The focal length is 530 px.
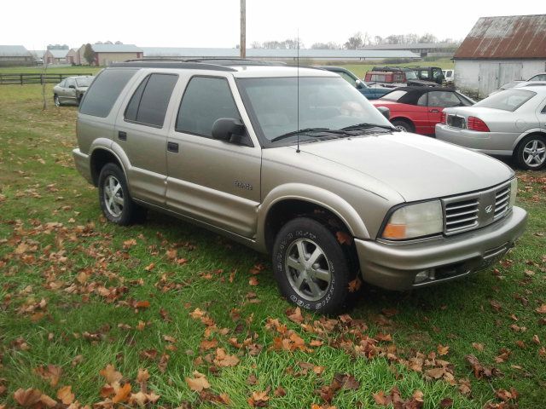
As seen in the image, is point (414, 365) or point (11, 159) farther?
point (11, 159)

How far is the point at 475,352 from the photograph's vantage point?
148 inches

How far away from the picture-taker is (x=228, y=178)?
15.4 feet

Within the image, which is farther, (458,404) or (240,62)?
(240,62)

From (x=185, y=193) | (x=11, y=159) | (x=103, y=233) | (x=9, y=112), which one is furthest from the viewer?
(x=9, y=112)

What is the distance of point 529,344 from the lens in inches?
152

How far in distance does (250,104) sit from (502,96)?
24.6 ft

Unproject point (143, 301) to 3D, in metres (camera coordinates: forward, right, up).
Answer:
(4.41, -1.07, -0.80)

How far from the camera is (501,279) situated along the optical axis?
4.95 meters

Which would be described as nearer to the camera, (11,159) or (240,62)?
(240,62)

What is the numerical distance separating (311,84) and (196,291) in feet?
7.36

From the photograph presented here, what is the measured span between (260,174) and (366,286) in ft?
4.10

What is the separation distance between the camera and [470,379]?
3455 mm

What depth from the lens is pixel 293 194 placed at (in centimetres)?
409

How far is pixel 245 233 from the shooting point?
463 cm

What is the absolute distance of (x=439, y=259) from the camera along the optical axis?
3654mm

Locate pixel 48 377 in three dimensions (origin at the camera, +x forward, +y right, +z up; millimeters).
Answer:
(3322, -1399, -1080)

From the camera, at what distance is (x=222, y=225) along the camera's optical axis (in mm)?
4828

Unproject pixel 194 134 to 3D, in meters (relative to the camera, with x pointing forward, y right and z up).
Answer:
(5.05, -0.75, 0.67)

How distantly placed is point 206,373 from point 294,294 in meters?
1.11

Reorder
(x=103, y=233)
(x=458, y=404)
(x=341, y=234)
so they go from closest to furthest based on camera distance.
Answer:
(x=458, y=404) < (x=341, y=234) < (x=103, y=233)

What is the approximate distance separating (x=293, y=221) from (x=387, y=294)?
1.15m

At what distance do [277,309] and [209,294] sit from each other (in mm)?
671
